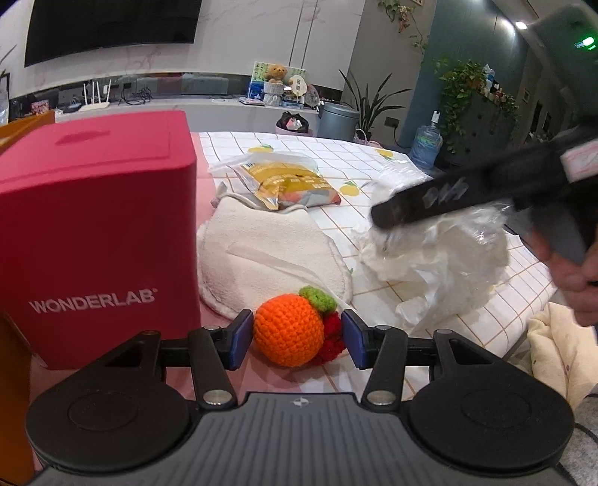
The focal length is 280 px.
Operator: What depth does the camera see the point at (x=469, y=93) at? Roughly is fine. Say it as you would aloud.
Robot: two thousand twenty-nine millimetres
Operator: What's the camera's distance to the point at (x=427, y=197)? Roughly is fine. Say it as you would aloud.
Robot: one hundred twelve millimetres
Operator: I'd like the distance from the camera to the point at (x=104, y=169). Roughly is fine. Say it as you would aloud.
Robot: seventy-four millimetres
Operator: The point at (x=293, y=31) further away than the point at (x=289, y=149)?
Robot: yes
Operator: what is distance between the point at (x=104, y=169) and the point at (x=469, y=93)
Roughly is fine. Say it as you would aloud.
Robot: two thousand nine hundred eighty-nine millimetres
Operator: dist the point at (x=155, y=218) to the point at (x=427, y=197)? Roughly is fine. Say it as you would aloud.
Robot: one hundred eleven millimetres
